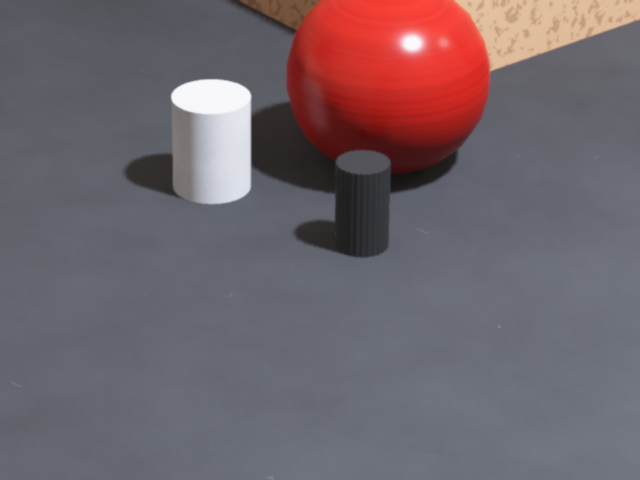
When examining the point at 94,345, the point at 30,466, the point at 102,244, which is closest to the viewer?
the point at 30,466

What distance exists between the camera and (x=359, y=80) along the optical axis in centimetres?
89.1

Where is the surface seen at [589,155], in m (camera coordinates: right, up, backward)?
(0.094, 0.029, -0.944)

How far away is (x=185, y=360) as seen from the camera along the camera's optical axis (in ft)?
2.684

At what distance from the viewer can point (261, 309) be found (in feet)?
2.775

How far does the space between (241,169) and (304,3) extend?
13.8cm

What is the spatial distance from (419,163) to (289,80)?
5.2 centimetres

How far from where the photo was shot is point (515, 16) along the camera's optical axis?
1.003 m

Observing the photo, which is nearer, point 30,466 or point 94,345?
point 30,466

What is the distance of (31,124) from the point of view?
96.1 centimetres

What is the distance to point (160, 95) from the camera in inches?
38.71

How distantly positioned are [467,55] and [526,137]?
6.4 cm

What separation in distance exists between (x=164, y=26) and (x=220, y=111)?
0.497 ft

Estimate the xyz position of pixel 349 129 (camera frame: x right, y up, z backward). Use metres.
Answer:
(0.010, 0.037, -0.898)

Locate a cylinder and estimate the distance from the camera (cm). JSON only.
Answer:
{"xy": [211, 141], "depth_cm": 89.7}

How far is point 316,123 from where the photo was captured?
2.973 feet

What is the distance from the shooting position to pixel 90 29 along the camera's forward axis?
1.035 metres
